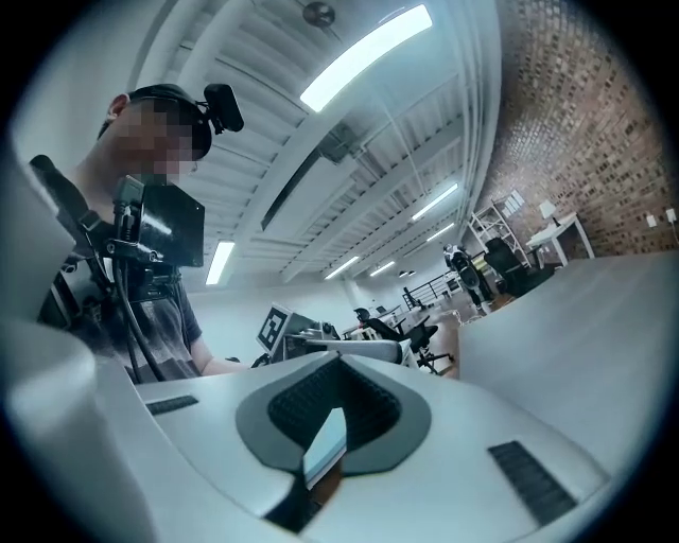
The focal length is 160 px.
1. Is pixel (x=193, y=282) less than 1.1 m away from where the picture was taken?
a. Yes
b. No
b
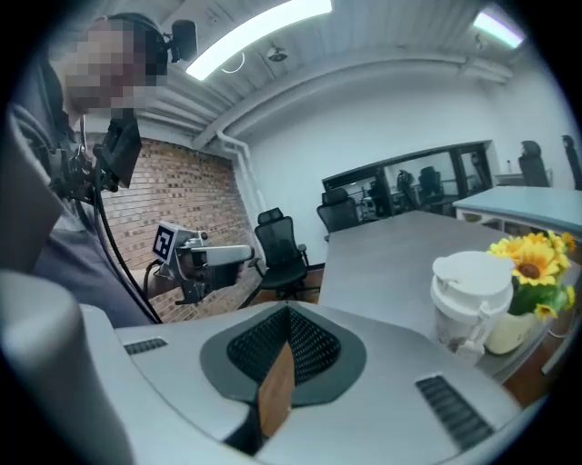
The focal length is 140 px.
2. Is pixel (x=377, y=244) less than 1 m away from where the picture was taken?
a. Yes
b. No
a
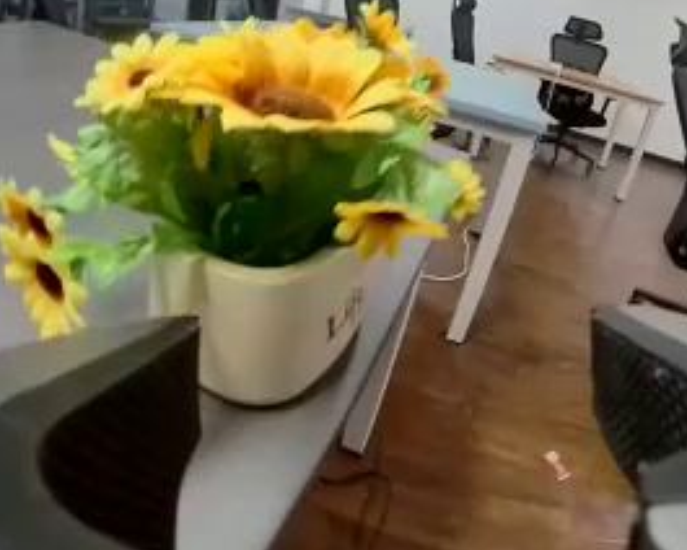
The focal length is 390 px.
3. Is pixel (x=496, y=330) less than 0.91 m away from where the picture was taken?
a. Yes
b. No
b
